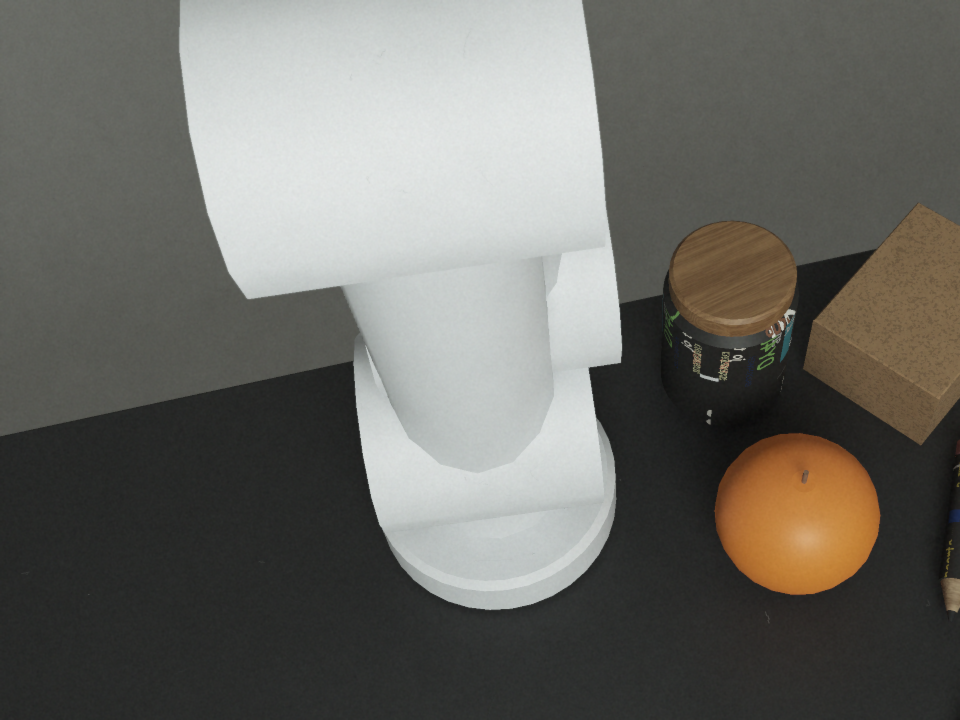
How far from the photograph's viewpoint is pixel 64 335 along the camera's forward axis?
1722 millimetres

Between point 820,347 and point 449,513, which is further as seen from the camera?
point 820,347

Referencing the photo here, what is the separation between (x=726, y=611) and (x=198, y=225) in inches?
48.96

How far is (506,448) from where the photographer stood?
59.4 cm

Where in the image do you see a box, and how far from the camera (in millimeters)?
(897, 328), 710 millimeters

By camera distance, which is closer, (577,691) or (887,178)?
(577,691)

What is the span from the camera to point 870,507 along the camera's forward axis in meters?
0.65

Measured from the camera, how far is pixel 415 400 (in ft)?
1.76

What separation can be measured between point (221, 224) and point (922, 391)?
0.45 meters

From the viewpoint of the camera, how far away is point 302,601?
2.371 feet

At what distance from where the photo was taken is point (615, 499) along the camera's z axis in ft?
2.37

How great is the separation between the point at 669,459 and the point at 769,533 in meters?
0.11

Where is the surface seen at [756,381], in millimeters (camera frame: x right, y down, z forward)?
(145, 11, 706)

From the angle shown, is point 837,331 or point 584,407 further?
point 837,331

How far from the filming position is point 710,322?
66.2 cm

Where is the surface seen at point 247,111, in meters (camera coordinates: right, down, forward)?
(-0.061, -0.065, 0.354)

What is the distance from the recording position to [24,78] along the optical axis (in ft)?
6.44

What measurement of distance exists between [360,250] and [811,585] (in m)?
0.37
